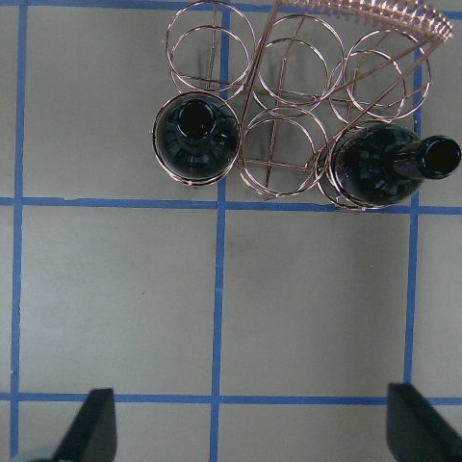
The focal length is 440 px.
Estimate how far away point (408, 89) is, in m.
0.543
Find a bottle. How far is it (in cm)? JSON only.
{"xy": [196, 124], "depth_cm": 28.3}
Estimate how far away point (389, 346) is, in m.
0.550
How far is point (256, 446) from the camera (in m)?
0.550
